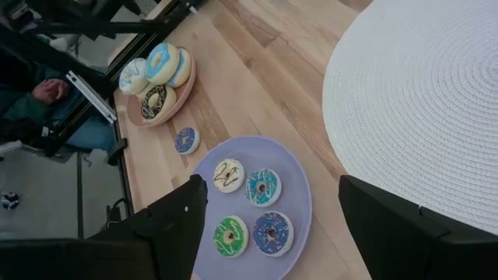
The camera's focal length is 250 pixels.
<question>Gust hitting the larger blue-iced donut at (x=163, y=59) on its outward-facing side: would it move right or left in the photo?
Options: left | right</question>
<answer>right</answer>
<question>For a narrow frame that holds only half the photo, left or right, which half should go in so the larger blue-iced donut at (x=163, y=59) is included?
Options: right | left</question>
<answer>left</answer>
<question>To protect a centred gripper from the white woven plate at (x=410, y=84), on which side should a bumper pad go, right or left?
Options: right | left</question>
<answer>right</answer>
